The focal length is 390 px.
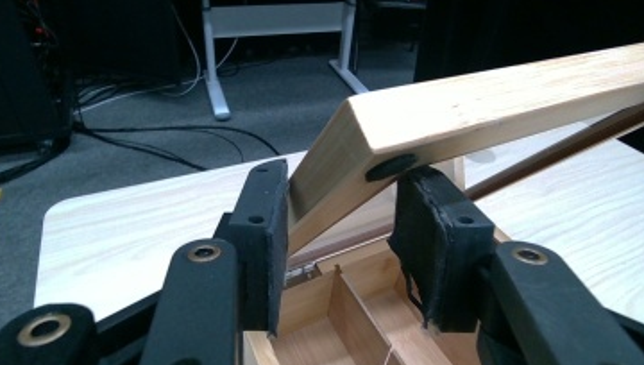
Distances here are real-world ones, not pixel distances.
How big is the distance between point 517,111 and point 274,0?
2.02 metres

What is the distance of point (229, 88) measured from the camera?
1.99 m

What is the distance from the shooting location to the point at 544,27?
1336 mm

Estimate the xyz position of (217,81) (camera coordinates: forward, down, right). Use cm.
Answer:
(191.8, -50.7, -52.7)

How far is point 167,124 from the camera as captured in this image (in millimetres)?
1686

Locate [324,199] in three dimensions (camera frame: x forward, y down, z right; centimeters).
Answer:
(9.5, 0.4, 0.1)

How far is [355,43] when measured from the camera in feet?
7.15

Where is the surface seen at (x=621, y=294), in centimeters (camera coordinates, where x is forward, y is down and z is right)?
(38.8, 10.9, 29.2)

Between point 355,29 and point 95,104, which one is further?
point 355,29

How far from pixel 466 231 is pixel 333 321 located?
0.27 meters

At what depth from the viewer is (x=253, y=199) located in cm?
8.6

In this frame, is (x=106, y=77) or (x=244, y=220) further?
(x=106, y=77)

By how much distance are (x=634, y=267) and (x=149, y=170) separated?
4.670ft

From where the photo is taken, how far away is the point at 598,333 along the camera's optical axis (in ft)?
0.18

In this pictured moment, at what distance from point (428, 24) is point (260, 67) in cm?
98.2

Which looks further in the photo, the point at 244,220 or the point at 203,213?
the point at 203,213

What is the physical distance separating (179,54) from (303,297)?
1924 millimetres

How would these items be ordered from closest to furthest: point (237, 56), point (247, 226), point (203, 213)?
point (247, 226)
point (203, 213)
point (237, 56)

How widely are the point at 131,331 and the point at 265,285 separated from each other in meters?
0.03

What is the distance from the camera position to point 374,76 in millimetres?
2250

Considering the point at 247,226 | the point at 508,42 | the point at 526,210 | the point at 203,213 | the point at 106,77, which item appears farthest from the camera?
the point at 106,77

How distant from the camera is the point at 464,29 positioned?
158.6 centimetres

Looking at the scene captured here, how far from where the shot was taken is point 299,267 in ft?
0.95
